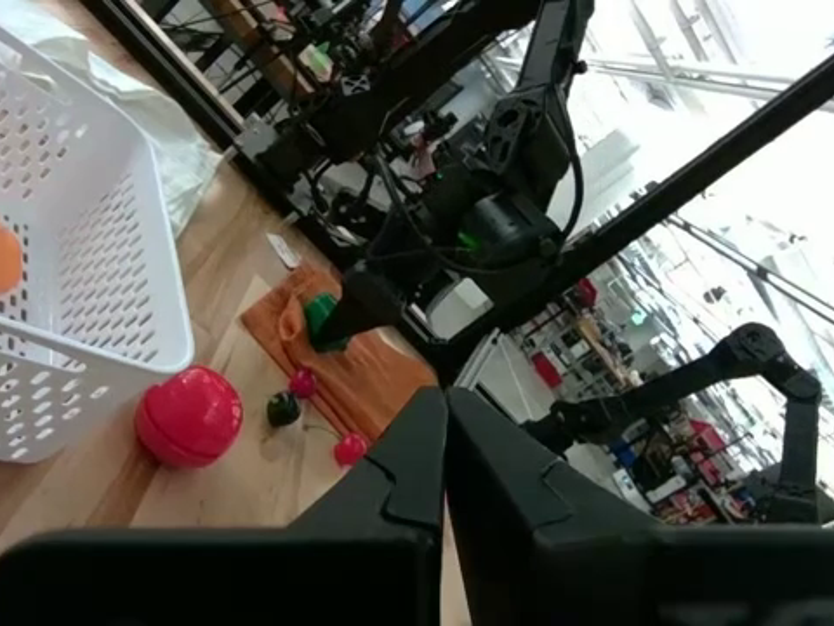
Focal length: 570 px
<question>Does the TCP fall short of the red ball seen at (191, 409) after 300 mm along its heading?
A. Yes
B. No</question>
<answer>B</answer>
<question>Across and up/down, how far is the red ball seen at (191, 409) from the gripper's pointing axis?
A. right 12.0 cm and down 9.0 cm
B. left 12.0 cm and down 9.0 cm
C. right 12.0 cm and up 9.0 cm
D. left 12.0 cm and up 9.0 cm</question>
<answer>B</answer>
